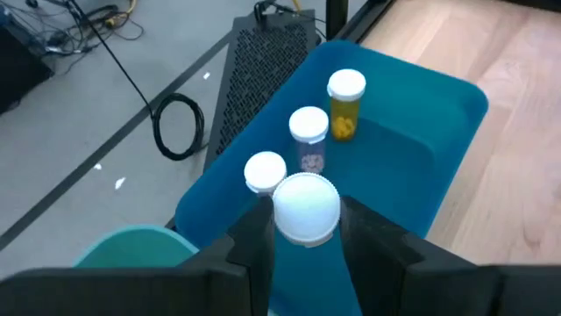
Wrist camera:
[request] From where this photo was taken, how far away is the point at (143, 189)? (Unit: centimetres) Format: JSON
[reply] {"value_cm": 124.3}
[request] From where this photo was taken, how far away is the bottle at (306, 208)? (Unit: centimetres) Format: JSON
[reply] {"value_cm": 10.3}
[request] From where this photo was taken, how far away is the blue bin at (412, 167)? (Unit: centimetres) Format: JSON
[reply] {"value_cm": 23.2}
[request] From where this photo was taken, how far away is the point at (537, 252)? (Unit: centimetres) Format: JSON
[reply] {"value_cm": 19.0}
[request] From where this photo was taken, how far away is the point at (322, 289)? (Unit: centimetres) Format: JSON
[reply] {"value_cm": 19.5}
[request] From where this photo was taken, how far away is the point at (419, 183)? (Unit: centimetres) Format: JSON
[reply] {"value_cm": 22.5}
